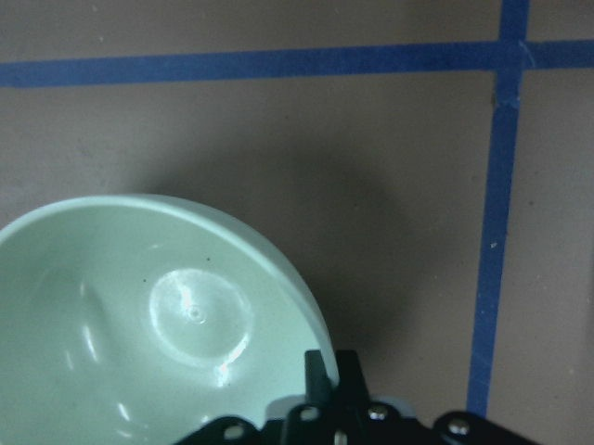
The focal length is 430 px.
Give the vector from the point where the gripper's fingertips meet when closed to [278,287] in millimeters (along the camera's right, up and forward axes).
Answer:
(-20, 32, 9)

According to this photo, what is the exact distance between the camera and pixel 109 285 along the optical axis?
0.587ft

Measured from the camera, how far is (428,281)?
0.616ft

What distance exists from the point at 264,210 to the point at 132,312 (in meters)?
0.072

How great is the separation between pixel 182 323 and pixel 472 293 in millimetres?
127

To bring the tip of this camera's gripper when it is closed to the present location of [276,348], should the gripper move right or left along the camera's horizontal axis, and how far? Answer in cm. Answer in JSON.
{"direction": "left", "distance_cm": 2.1}

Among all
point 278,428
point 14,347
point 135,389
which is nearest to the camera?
point 278,428

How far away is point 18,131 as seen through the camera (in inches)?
7.17

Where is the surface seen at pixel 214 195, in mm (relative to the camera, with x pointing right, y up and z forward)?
(-36, 12, 184)

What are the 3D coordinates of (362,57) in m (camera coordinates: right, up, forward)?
(0.024, 0.063, 0.165)

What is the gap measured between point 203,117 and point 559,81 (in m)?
0.138

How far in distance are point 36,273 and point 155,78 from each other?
3.42 inches

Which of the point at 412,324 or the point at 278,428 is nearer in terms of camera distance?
the point at 278,428

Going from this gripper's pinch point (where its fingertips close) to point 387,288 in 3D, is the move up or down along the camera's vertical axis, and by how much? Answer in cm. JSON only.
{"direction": "up", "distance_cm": 2.8}

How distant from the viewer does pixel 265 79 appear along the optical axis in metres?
0.169

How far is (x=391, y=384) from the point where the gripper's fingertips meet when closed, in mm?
57

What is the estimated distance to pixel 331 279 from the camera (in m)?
0.190

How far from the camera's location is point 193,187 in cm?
18.4

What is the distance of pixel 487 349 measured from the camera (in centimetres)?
19.5

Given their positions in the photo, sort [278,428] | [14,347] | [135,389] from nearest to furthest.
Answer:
[278,428]
[14,347]
[135,389]

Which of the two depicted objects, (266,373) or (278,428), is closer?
(278,428)

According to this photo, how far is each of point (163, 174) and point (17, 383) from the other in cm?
9.6

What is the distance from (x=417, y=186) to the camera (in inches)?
6.96

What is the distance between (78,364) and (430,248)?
0.154m

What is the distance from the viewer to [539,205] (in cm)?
17.6

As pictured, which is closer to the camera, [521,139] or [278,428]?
[278,428]

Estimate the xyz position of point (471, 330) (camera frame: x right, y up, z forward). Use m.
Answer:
(0.077, -0.048, 0.193)
